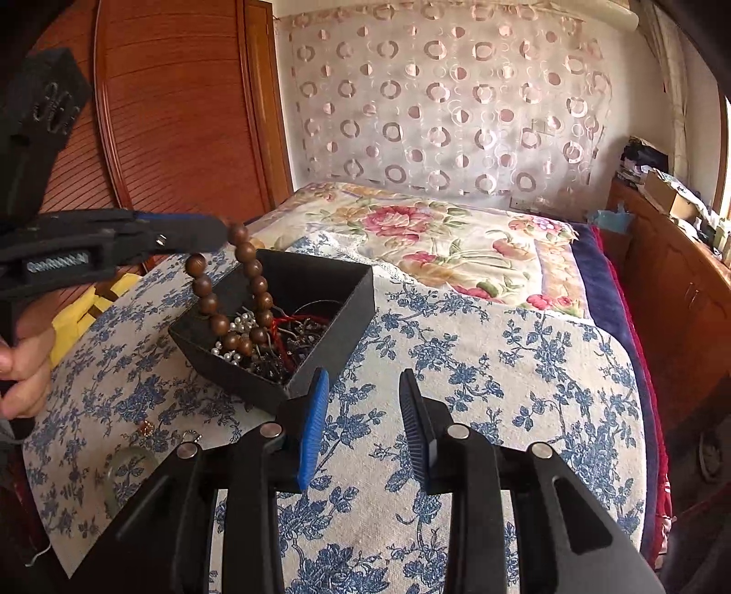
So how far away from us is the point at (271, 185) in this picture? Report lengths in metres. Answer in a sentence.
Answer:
I'd say 1.290 metres.
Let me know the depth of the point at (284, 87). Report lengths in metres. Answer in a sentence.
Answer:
The camera is 1.651 metres from the point at (284, 87).
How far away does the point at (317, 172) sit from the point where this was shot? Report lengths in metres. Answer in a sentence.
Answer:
I'd estimate 2.091 metres.
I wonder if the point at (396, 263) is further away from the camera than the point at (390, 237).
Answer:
No
